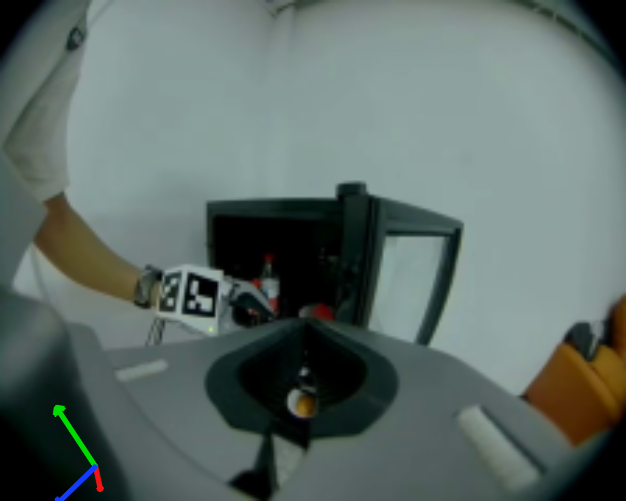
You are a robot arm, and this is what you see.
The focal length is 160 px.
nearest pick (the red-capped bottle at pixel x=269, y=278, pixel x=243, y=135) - The red-capped bottle at pixel x=269, y=278.
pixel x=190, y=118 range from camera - 42 cm.
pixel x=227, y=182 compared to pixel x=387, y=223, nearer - Pixel x=387, y=223.
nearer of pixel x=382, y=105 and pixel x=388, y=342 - Pixel x=388, y=342.
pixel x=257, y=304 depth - 29 cm.
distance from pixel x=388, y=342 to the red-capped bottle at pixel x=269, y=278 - 43 cm.
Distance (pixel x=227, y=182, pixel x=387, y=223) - 73 cm.
